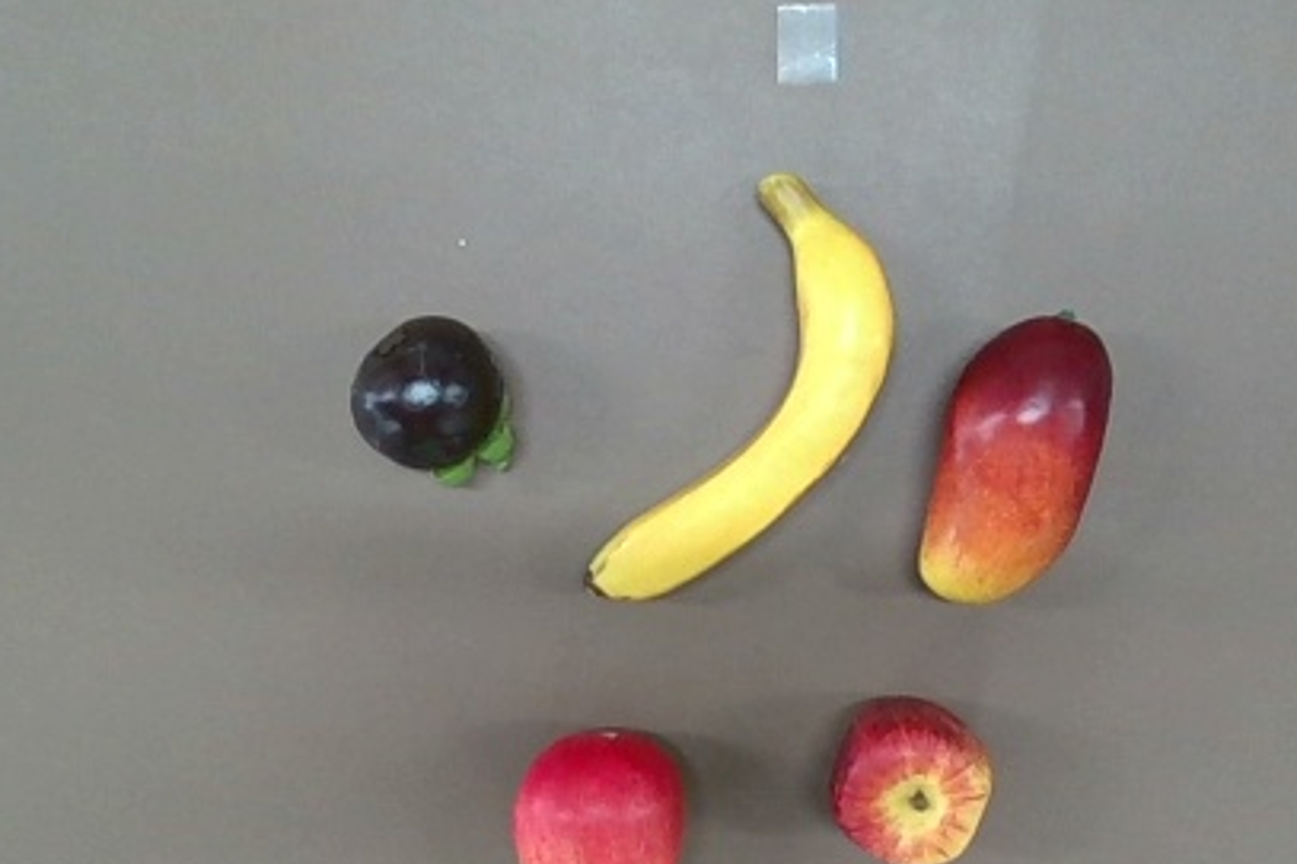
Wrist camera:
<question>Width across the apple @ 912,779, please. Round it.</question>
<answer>About 6 cm</answer>
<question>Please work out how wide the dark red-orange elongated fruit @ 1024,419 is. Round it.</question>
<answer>About 6 cm</answer>
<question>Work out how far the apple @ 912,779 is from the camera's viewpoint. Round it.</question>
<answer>About 51 cm</answer>
